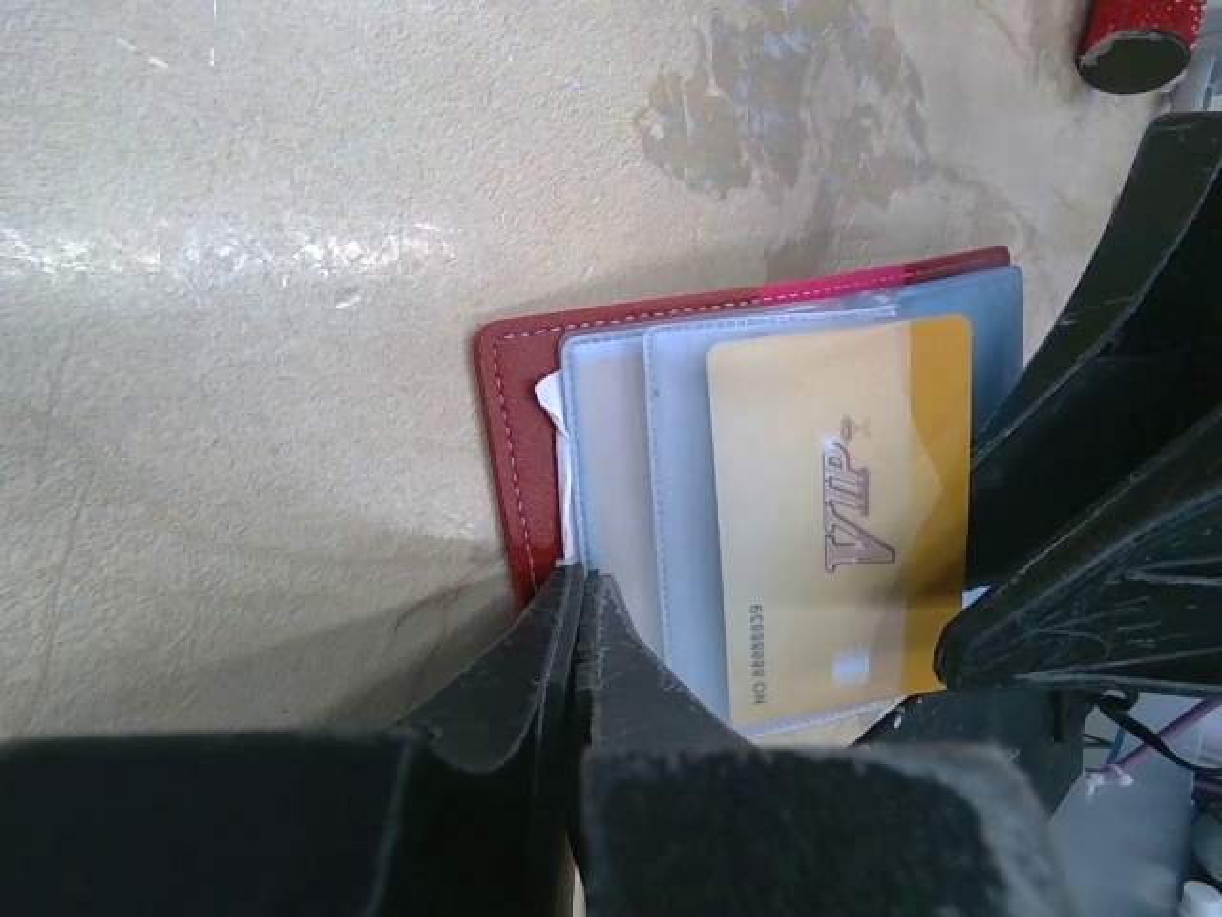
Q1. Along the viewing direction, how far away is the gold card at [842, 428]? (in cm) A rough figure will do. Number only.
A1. 15

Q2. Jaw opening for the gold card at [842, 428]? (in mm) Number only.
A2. 54

